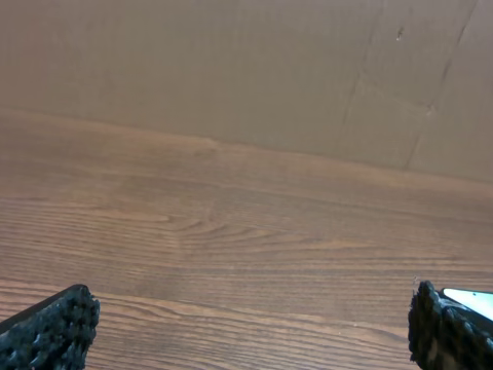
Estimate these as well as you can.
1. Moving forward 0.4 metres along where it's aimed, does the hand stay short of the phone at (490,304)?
No
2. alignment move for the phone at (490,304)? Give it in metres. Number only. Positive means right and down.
0.244, 0.192
